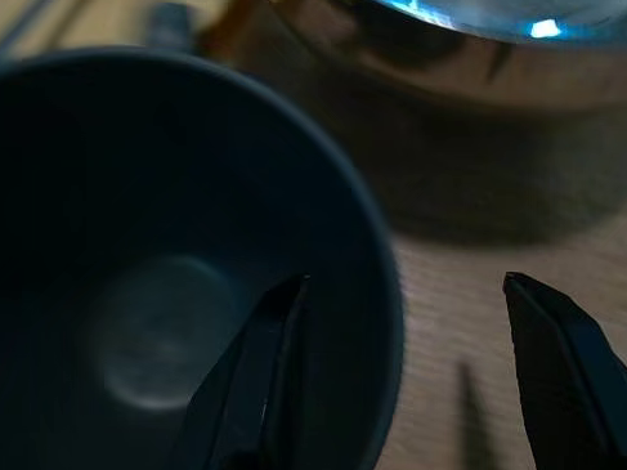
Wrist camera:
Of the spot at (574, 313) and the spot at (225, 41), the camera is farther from the spot at (225, 41).
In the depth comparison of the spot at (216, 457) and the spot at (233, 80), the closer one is the spot at (216, 457).
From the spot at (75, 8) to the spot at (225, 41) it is 2.0 inches.
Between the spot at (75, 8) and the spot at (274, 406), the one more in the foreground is the spot at (274, 406).
